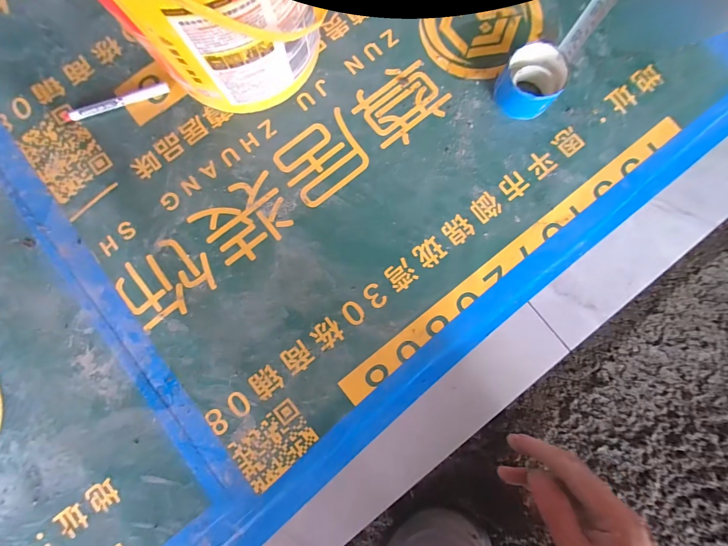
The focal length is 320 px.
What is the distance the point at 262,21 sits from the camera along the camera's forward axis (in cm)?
31.0

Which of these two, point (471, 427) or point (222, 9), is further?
point (471, 427)

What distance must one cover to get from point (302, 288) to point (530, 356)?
0.299 metres

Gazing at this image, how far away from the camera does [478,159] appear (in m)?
0.417

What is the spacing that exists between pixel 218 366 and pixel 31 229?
30.8 cm

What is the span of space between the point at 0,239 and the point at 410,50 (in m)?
0.595

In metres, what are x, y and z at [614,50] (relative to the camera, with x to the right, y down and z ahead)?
(0.331, -0.294, 0.420)

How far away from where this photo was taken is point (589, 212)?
405 millimetres

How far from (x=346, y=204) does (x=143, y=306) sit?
28.8 cm

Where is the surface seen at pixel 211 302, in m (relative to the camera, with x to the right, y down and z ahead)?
(-0.194, 0.038, 0.404)

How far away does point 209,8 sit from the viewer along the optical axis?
269 millimetres

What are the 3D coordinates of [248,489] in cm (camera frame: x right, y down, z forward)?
(-13.9, 26.0, 38.1)

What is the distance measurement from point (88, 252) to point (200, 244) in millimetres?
146

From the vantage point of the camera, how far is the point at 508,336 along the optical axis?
0.399 meters

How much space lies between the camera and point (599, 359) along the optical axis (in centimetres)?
39.2

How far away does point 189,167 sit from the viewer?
0.423 metres

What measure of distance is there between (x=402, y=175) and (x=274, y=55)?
0.657ft

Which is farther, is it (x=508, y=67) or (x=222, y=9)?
(x=508, y=67)

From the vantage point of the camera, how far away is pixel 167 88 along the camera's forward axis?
0.428 m

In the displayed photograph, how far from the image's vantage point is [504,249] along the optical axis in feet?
1.338

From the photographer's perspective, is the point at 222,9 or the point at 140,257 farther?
the point at 140,257
